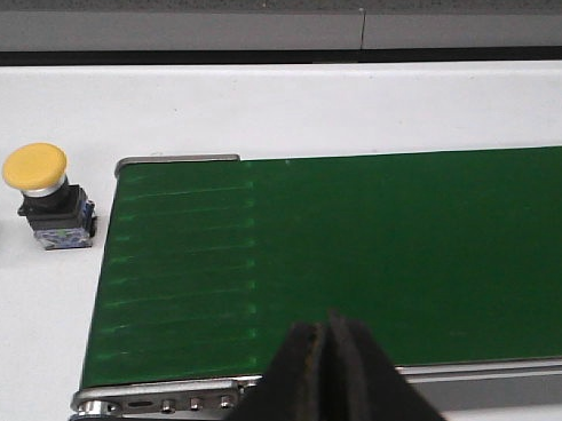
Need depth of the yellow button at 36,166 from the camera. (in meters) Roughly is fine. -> around 0.36 meters
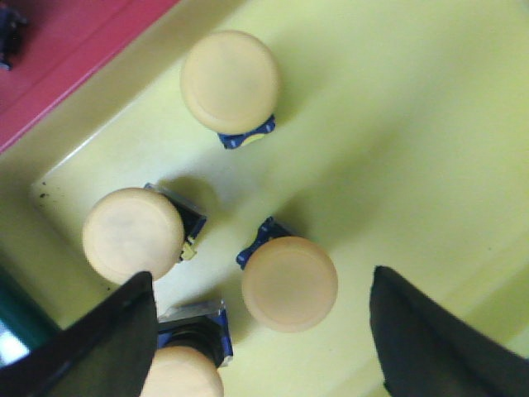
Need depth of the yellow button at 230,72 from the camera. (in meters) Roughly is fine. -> around 0.15 meters
